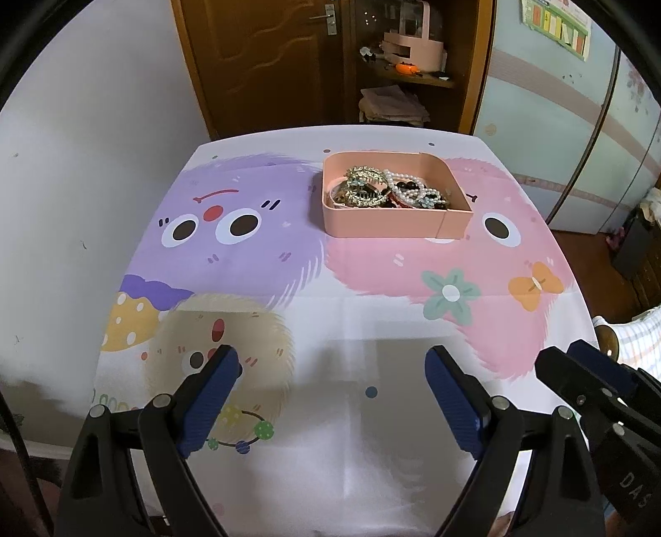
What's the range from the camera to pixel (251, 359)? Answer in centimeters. 22.6 centimeters.
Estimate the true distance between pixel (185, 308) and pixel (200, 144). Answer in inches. 55.7 inches.
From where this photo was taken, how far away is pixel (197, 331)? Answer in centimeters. 24.4 centimeters.
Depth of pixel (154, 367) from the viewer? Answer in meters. 0.218 meters.
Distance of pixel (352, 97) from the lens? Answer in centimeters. 122.6 centimeters.
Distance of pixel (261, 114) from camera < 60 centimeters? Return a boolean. False
